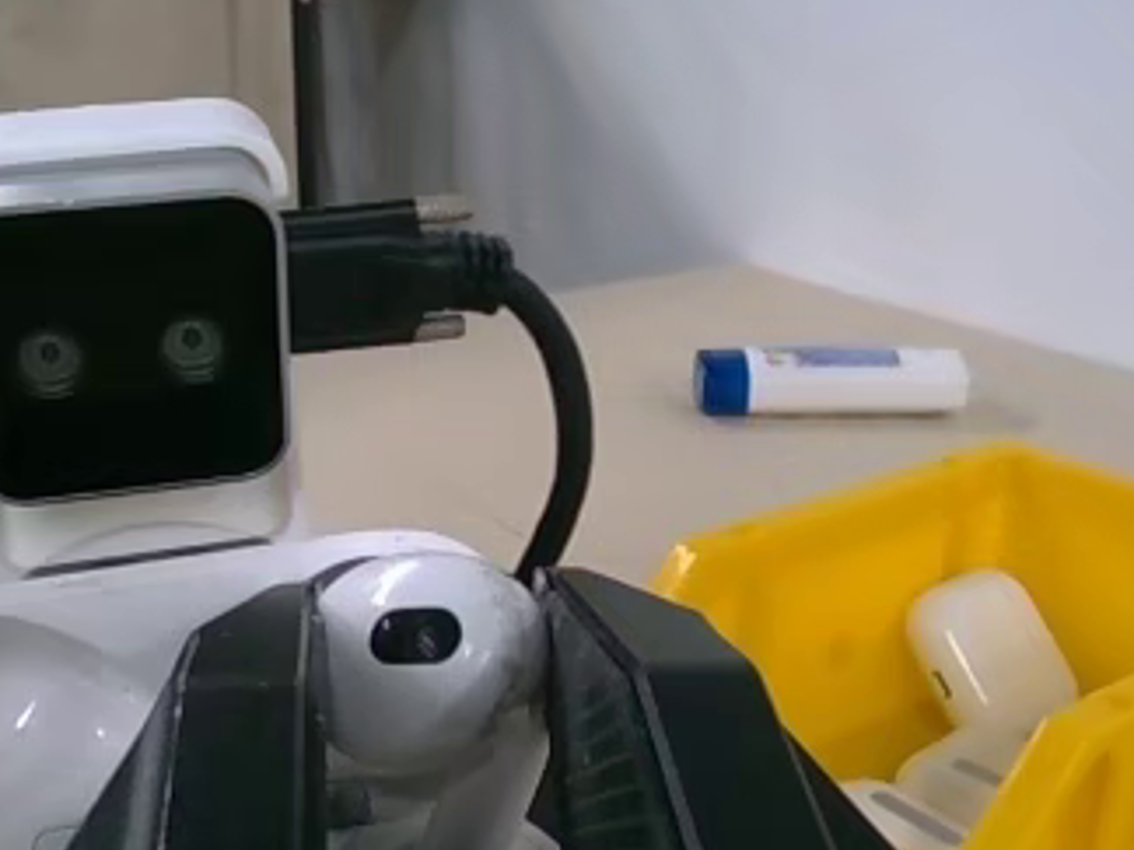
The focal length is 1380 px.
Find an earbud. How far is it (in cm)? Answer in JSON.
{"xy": [432, 631], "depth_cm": 9.6}
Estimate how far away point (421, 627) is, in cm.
9.6
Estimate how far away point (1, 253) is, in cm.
15.6
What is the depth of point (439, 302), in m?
0.182
